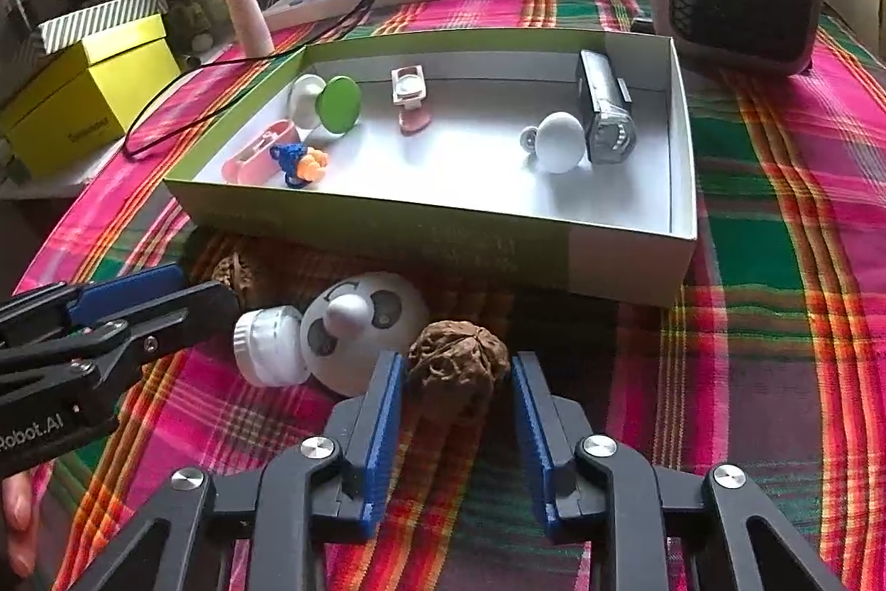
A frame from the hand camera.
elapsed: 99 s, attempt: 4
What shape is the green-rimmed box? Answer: It is rectangular.
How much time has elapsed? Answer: 99 s
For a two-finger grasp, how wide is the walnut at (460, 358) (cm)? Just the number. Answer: 2.5
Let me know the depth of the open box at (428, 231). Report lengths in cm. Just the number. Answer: 14.7
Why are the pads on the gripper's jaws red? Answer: The pads on the gripper's jaws are blue, not red.
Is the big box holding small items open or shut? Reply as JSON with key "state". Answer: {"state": "open"}
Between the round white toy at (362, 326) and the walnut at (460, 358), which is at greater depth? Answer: round white toy
